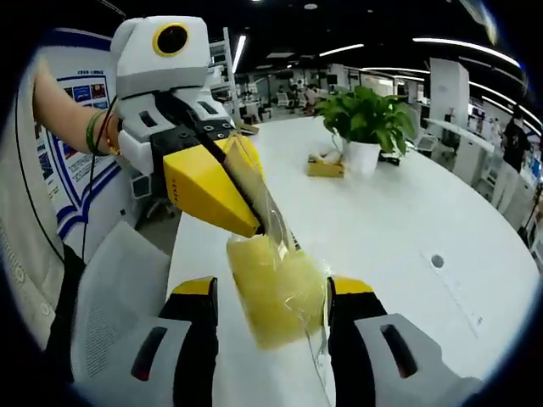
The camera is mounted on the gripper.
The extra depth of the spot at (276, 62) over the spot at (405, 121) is 4.355 m.
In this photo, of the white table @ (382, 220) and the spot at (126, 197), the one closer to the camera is the white table @ (382, 220).
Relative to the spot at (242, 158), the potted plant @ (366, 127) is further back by 0.404 m.
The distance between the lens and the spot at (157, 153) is 0.070 m.
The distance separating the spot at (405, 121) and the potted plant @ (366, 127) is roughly 0.148 m.
